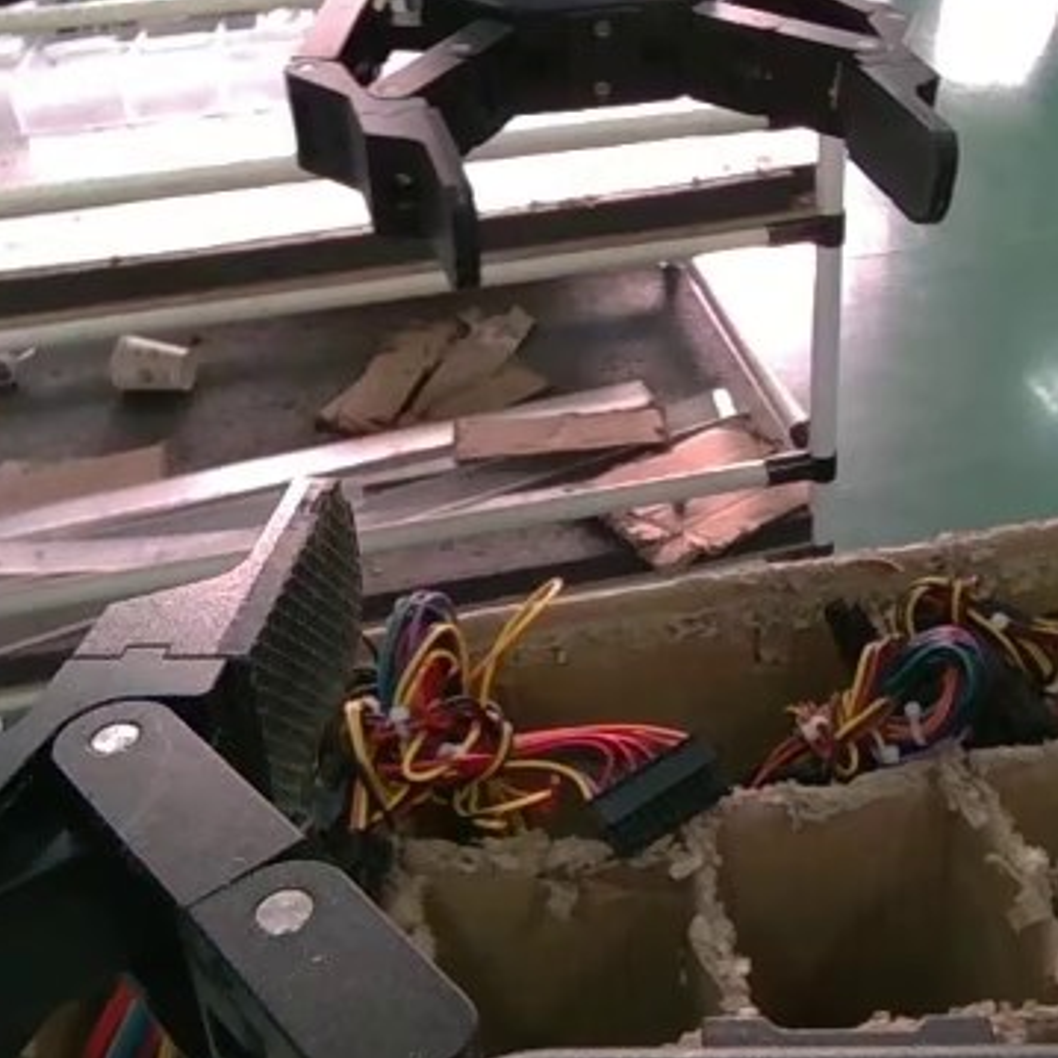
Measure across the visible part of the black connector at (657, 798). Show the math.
Real size ≈ 4.0 cm
Opposite edges: (602, 833), (715, 763)
Size in pixels = √((715 − 602)² + (833 − 763)²) = 133 px
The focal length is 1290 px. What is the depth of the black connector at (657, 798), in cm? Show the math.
Distance = focal length × real size ÷ size in pixels = 1290 × 4.0 ÷ 133 = 38.8 cm
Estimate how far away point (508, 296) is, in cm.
180.2
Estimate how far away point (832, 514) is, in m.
2.087
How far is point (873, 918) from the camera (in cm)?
43.5
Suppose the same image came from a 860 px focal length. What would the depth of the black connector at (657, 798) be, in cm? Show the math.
Distance = focal length × real size ÷ size in pixels = 860 × 4.0 ÷ 133 = 25.9 cm
